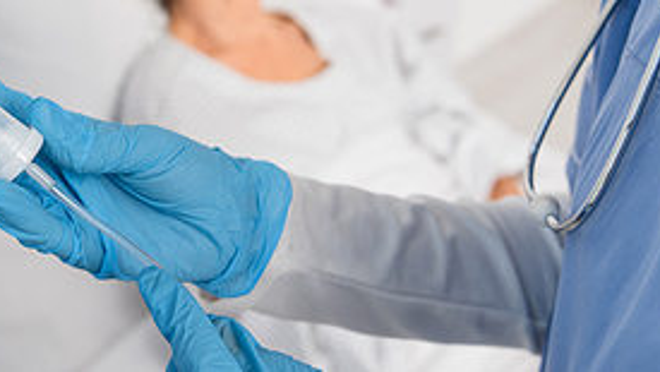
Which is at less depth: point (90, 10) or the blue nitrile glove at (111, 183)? The blue nitrile glove at (111, 183).
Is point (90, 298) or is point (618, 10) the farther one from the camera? Point (90, 298).
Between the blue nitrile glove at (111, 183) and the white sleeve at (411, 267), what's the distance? Roughly 17.1 centimeters.
